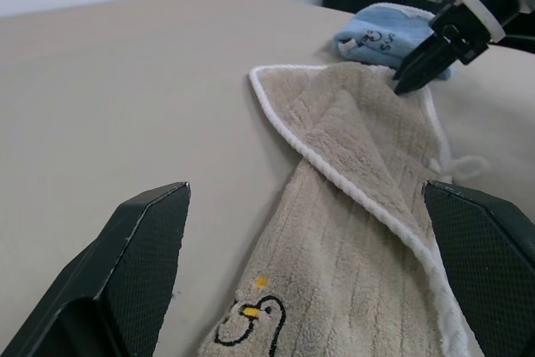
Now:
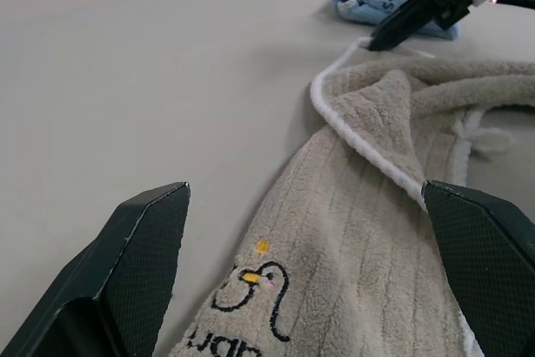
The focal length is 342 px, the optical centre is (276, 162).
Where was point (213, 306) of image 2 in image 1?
[216, 340]
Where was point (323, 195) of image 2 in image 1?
[315, 231]
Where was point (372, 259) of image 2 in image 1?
[362, 291]
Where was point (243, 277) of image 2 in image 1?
[243, 311]
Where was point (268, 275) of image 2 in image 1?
[266, 309]
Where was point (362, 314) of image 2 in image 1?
[354, 345]
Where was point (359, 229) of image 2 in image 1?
[349, 263]
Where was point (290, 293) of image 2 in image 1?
[288, 326]
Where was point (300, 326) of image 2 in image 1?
out of view
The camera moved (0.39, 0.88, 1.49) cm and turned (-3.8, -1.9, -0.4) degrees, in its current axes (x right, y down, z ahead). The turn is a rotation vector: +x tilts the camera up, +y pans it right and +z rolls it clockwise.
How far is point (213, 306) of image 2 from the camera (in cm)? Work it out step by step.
Match in image 1: (216, 340)
Lens distortion: small
Without the rotation = (216, 340) rotated by (3.8, 1.9, 0.4) degrees = (228, 311)
Disparity in x = 228 - 213 = 15 px
Pixels from centre = 228 - 276 = -48 px
Depth = (focal length * move right - pixels from centre * move ahead) / disparity = (342 * 0.39 - (-48) * 1.49) / 15 = (133.38 - (-71.52)) / 15 = 204.9 / 15 = 13.7 cm
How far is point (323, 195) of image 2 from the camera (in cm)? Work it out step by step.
Match in image 1: (315, 231)
Lens distortion: small
Without the rotation = (315, 231) rotated by (3.8, 1.9, 0.4) degrees = (326, 208)
Disparity in y = 208 - 195 = 13 px
Pixels from centre = 208 - 162 = 46 px
Depth = (focal length * move down - pixels from centre * move ahead) / disparity = (342 * 0.88 - 46 * 1.49) / 13 = (300.96 - 68.54) / 13 = 232.42 / 13 = 17.9 cm
